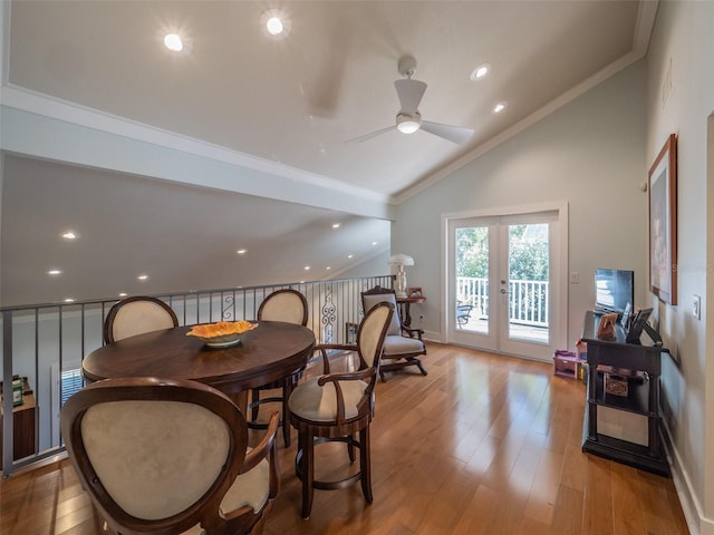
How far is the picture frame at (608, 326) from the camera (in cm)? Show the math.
Edges: (609, 313), (606, 340)
Physical size ≈ 21.0 cm
Size in the image = √((609 − 606)² + (340 − 313)²) = 27 px
Focal length ≈ 310 px
Distance = focal length × physical size ÷ size in the image = 310 × 21.0 ÷ 27 = 241.1 cm
